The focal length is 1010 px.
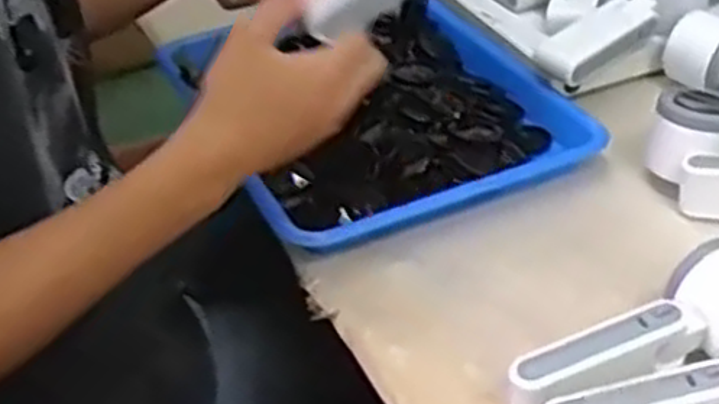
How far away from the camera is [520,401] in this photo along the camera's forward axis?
0.520m

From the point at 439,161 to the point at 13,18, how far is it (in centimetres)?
30.7

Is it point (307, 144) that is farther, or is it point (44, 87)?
point (44, 87)

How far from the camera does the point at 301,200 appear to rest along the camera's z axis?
0.699 metres

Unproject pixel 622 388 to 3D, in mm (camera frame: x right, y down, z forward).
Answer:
(130, 92, 494)

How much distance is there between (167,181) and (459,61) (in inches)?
15.02

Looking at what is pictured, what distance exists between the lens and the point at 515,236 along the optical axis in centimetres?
67.9

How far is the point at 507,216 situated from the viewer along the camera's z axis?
685mm

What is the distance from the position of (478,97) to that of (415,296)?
21.1cm

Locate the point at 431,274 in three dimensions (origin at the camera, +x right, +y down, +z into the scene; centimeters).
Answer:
(4.8, 4.8, 66.5)

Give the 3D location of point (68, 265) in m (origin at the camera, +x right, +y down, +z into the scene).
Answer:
(-0.158, 0.035, 0.554)

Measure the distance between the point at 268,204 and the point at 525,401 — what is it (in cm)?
23.6

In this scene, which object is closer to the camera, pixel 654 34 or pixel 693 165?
pixel 693 165

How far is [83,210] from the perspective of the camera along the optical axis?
22.28 inches

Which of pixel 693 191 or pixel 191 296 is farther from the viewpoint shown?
pixel 191 296

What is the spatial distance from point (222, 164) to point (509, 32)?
1.221 feet

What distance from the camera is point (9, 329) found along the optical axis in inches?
21.84

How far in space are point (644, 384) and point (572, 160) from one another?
0.809 feet

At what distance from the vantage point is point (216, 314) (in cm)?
84.8

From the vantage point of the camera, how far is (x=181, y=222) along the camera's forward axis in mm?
602

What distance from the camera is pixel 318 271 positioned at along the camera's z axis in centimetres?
64.8
